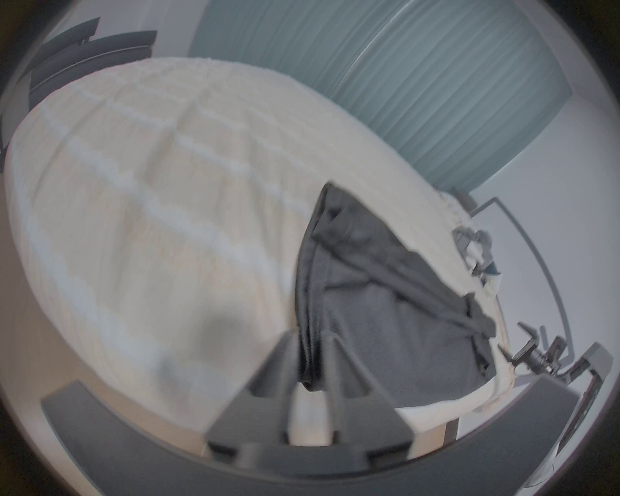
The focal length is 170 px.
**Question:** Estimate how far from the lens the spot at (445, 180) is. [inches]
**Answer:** 54.1 inches

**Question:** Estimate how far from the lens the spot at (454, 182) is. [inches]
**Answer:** 53.5 inches

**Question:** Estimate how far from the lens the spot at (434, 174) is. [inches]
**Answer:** 53.9 inches

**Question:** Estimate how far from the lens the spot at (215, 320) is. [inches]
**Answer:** 3.0 inches

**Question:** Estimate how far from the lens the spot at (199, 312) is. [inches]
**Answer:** 2.9 inches

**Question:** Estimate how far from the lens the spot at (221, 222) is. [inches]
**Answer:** 4.2 inches

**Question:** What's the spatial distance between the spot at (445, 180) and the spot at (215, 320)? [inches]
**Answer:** 82.4 inches

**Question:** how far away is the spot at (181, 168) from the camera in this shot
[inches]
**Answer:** 4.3 inches

